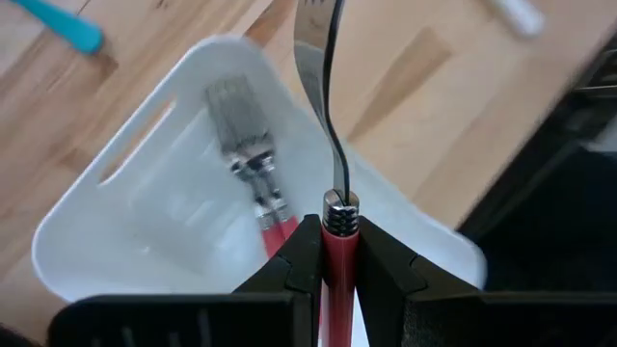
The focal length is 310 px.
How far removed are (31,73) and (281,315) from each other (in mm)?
237

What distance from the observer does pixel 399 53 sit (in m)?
0.24

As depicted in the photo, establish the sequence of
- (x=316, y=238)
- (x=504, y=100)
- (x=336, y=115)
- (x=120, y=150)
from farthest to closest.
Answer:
(x=504, y=100)
(x=336, y=115)
(x=120, y=150)
(x=316, y=238)

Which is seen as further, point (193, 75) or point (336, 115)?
point (336, 115)

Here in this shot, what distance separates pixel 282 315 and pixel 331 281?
0.198 ft

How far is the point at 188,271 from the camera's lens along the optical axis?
0.726ft

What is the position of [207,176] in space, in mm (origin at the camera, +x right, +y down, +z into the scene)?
(-71, 1, 216)

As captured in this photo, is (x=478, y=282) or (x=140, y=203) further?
(x=478, y=282)

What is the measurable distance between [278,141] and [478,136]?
17.2 cm

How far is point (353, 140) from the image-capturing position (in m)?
0.24

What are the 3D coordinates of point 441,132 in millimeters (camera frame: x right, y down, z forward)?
(108, -36, 257)

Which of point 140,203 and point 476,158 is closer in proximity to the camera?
point 140,203

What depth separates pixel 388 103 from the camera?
24.3 centimetres

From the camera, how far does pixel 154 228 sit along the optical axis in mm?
213

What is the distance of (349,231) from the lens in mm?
88

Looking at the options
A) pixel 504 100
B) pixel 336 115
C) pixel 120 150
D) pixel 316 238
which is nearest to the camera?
pixel 316 238

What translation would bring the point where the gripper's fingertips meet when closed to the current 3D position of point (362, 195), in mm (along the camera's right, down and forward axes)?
(30, -4, 137)

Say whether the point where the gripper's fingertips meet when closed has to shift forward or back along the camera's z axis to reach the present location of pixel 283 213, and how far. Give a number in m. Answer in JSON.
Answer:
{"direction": "forward", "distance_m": 0.107}

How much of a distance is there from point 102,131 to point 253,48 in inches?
4.41

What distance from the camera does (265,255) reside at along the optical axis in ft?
0.76

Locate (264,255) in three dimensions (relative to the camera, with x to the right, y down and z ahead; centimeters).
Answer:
(-3.4, 5.9, 23.1)

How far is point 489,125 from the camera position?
26.7 centimetres

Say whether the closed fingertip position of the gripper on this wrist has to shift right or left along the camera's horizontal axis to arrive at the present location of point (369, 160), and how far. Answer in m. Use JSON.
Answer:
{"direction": "right", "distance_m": 0.036}

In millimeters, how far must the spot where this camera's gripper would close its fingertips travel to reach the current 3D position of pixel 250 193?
126

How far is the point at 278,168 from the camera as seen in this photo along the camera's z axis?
22.8 cm

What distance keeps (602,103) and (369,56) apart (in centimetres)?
18.2

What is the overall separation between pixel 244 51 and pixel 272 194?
10.0cm
